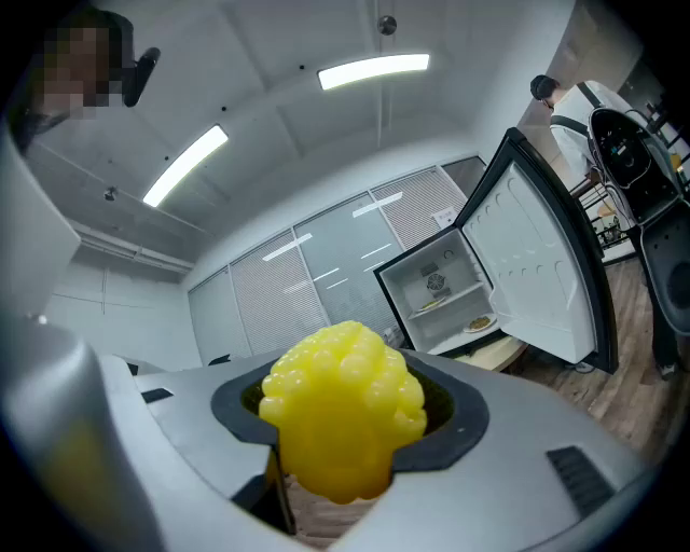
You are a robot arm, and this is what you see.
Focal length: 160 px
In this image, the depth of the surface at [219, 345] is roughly 1.89 m.
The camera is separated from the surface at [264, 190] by 2.26 m.
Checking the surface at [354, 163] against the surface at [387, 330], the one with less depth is the surface at [387, 330].
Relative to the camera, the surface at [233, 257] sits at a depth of 2.09 m.
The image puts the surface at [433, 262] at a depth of 0.75 m.
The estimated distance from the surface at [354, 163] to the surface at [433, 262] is 2.02 m.
